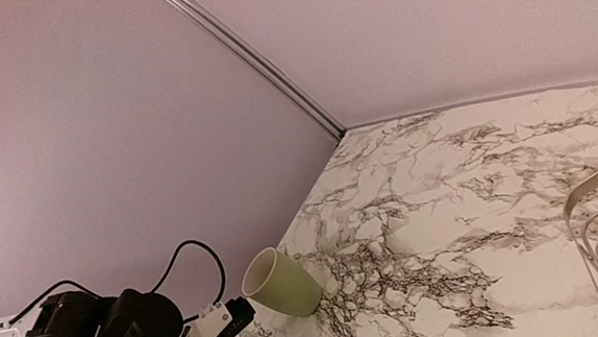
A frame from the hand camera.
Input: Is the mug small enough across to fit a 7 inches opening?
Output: Yep.
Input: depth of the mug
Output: 19.4 inches.
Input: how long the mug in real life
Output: Approximately 4.8 inches.
